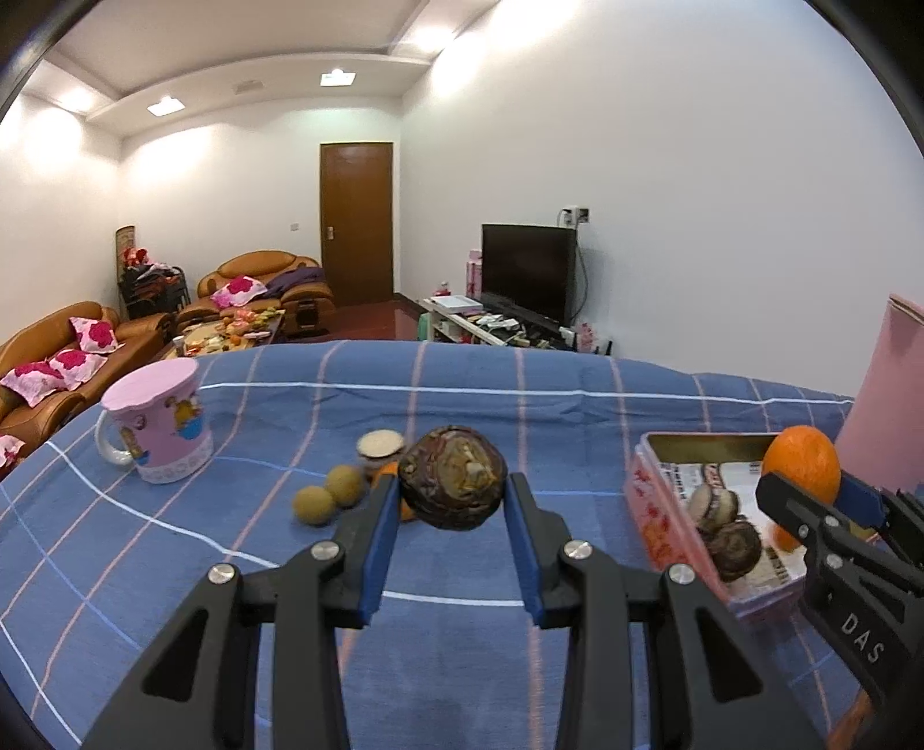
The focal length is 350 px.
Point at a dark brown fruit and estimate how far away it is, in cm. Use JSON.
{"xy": [454, 475], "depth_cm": 11.2}
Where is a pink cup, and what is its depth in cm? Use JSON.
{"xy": [155, 407], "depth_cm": 20.1}
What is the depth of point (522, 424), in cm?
28.1
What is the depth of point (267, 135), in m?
2.855
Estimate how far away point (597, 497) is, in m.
0.236
